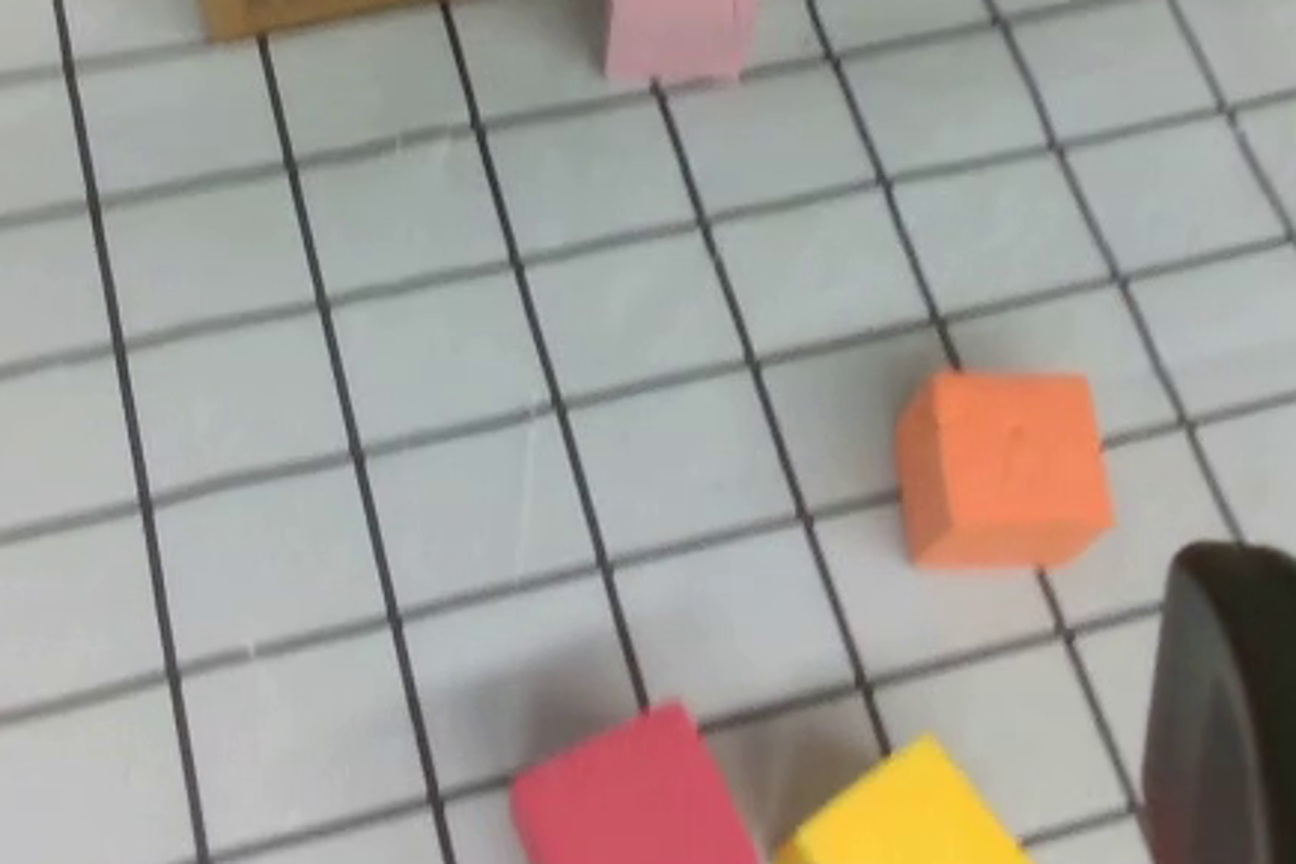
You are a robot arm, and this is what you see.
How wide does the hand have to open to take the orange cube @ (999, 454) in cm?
Roughly 4.7cm.
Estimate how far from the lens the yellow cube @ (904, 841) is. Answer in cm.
It's roughly 35.6cm from the lens.
